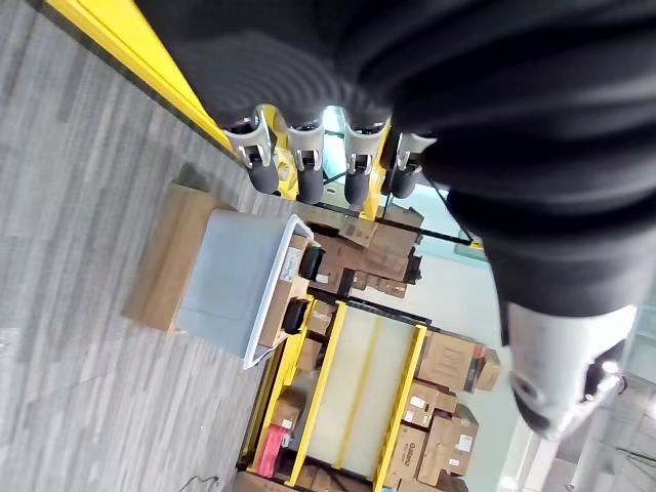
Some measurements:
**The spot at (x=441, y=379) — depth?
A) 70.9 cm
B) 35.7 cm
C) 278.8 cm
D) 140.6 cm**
C

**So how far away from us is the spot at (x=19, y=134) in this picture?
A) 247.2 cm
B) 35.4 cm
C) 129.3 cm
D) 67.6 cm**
D

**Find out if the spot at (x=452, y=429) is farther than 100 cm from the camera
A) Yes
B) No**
A

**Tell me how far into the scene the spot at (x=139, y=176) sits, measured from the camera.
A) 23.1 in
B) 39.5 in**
B

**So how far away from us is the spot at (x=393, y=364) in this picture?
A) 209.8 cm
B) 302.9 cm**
B

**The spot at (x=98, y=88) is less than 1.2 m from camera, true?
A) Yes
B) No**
A

